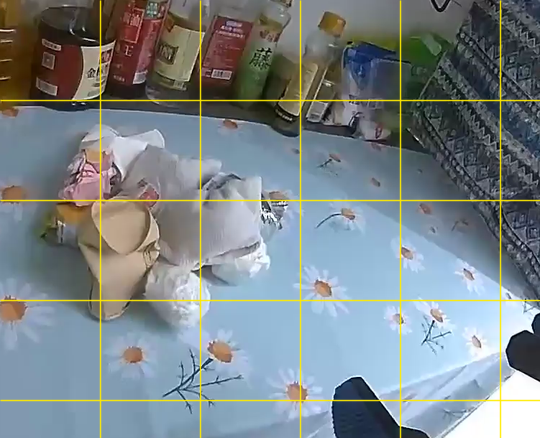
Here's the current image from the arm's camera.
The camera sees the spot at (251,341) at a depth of 379 millimetres.
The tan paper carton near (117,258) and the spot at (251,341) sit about 142 millimetres from each other.
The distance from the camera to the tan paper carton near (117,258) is 310 millimetres.
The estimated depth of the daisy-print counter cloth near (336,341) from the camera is 424 millimetres.
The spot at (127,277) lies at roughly 324 millimetres from the camera.
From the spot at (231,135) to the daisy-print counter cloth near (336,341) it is 328 millimetres.
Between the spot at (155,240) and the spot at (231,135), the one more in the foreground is the spot at (155,240).
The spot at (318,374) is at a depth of 386 millimetres.
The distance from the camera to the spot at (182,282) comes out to 337 millimetres.
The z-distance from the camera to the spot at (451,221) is 736 millimetres.
